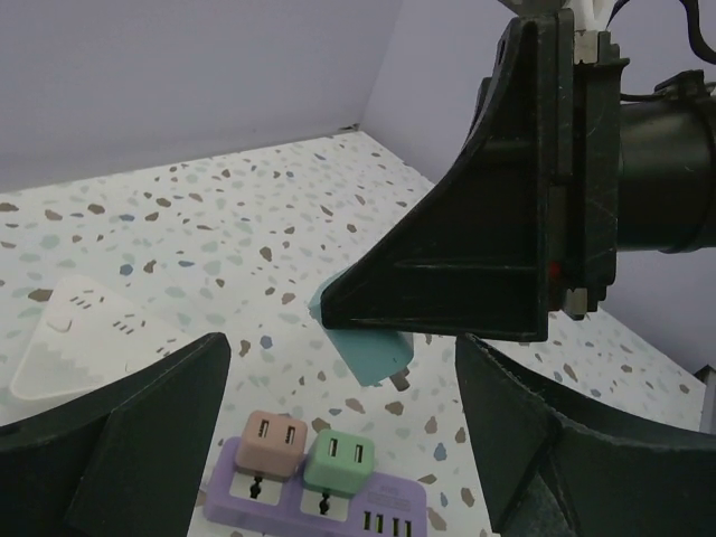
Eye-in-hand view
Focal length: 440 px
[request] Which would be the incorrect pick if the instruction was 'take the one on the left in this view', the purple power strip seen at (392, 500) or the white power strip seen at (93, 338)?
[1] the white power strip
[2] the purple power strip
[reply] [2]
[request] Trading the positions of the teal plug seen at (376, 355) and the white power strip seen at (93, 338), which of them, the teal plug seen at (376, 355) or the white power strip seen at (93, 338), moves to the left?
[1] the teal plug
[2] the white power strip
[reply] [1]
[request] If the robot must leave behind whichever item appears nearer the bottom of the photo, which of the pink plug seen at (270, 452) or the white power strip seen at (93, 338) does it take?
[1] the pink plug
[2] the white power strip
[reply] [2]
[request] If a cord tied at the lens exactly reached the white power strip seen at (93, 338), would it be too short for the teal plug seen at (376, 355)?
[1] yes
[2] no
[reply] [2]
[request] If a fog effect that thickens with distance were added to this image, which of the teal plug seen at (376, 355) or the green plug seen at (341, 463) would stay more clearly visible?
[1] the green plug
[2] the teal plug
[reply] [2]
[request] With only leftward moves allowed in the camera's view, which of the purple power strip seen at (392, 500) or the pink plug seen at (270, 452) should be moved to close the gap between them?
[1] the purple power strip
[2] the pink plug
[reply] [1]
